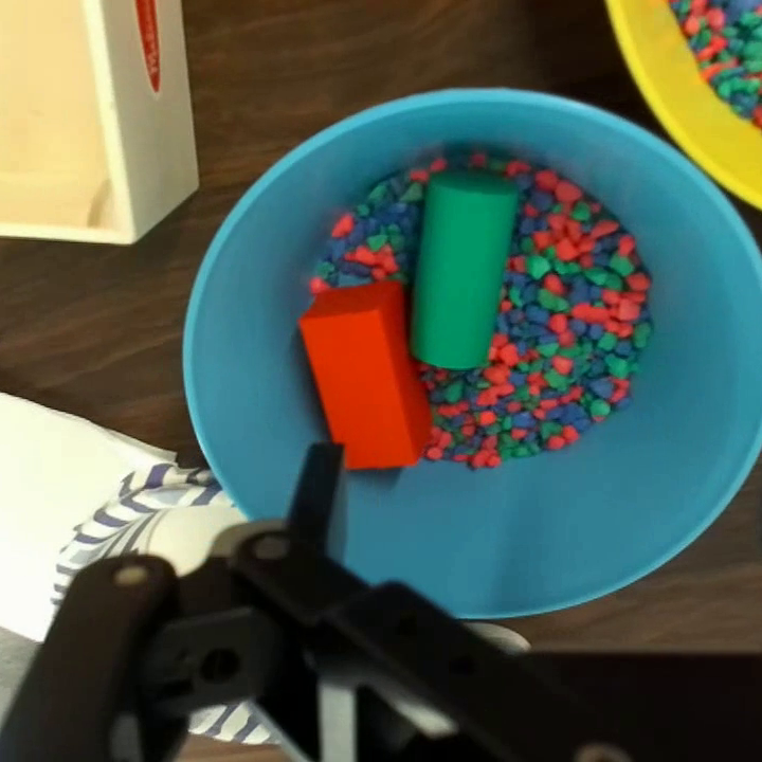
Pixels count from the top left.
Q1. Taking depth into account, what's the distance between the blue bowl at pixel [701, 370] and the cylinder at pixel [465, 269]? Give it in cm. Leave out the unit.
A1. 8.3

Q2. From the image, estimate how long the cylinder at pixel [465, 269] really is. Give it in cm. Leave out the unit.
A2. 6.4

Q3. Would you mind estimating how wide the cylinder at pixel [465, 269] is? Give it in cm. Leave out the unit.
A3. 2.8

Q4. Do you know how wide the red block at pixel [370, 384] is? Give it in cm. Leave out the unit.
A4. 3.8

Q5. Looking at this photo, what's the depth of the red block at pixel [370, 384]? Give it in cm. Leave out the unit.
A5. 26.0

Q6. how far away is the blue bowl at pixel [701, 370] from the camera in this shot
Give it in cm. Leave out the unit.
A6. 24.9

